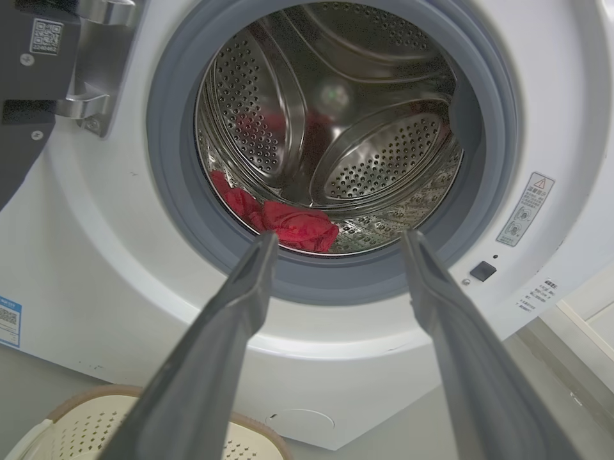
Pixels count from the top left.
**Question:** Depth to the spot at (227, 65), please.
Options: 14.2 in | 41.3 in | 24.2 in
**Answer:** 24.2 in

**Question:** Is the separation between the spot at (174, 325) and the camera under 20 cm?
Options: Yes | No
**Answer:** No

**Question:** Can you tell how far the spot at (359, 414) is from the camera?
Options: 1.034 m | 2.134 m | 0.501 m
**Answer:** 0.501 m

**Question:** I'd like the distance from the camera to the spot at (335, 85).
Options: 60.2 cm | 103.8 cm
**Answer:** 60.2 cm

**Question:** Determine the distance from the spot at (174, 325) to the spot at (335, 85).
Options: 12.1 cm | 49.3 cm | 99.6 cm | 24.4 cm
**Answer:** 49.3 cm

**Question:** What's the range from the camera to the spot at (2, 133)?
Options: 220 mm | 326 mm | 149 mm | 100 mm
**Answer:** 220 mm

